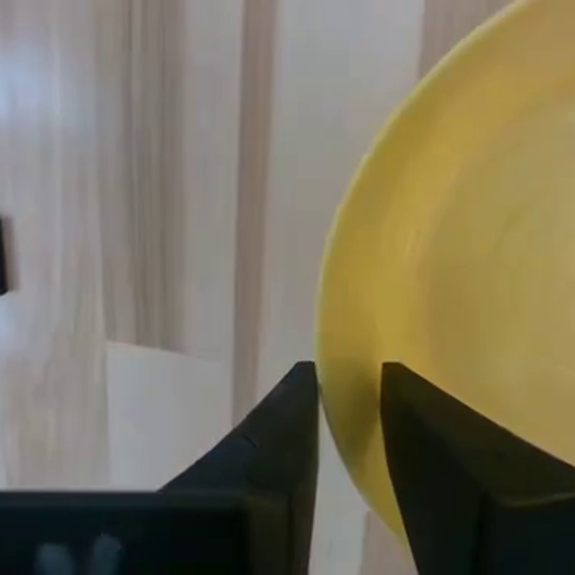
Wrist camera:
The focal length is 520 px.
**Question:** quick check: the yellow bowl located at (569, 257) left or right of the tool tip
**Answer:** right

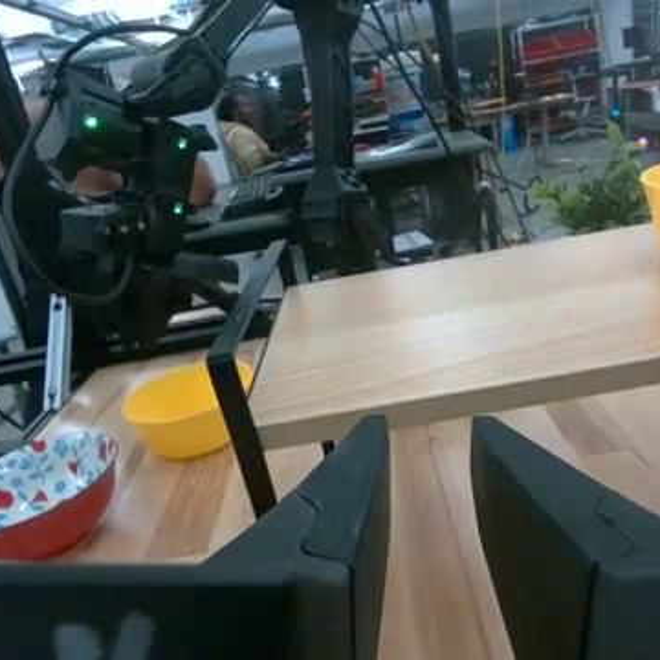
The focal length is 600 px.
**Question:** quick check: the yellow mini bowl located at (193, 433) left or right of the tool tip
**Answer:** left

